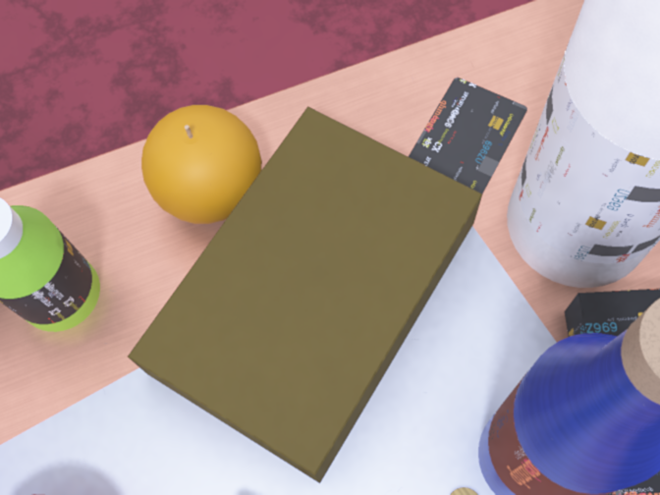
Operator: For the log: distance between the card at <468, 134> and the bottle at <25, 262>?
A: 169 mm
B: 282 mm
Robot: B: 282 mm
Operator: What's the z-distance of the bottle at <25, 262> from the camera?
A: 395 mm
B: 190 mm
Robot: A: 395 mm
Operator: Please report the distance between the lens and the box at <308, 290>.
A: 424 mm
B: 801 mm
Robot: A: 424 mm
